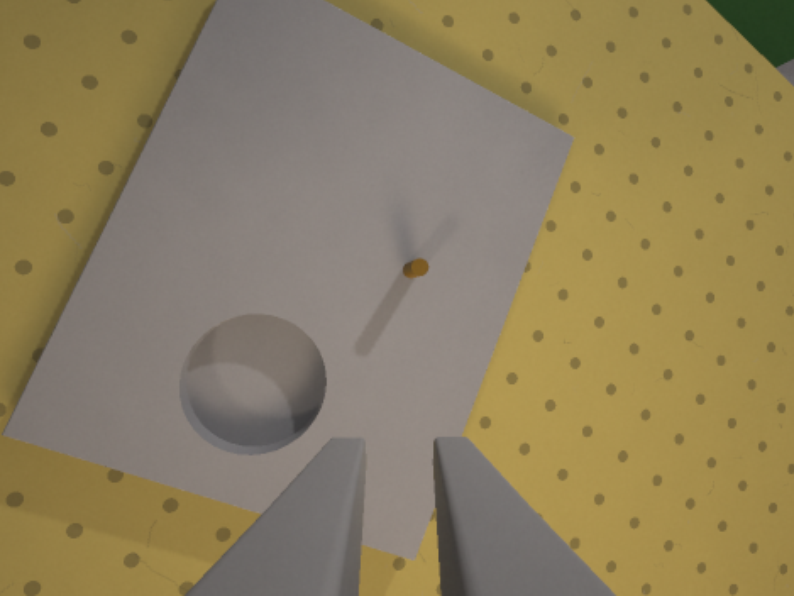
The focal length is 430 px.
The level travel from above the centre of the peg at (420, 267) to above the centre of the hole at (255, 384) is 66 mm.
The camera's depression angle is 79°.
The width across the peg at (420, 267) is 6 mm.
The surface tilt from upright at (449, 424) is 90°.
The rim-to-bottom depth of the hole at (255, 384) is 9 mm.
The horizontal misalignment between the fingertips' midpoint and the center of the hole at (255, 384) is 35 mm.
